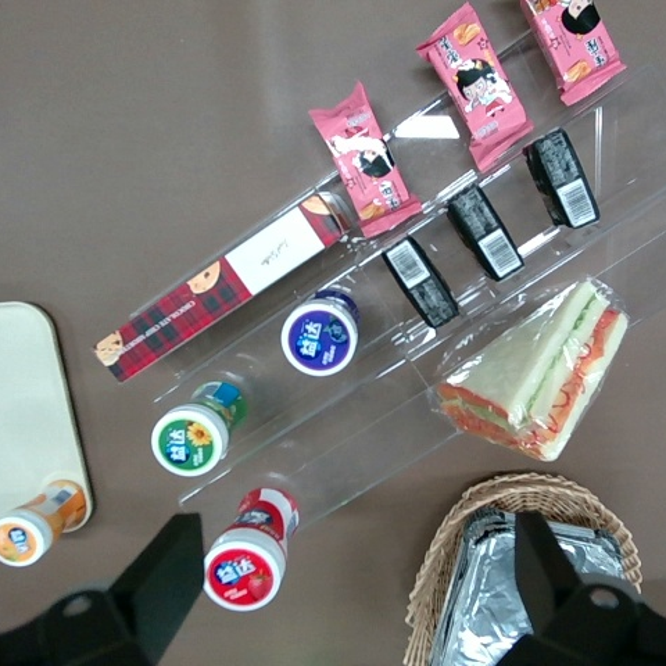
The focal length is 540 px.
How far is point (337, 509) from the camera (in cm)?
60.7
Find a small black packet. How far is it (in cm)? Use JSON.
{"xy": [552, 160], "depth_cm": 38.8}
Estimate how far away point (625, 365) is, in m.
0.567
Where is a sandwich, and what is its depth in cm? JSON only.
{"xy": [522, 394], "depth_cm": 31.8}
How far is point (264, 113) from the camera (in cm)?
51.9
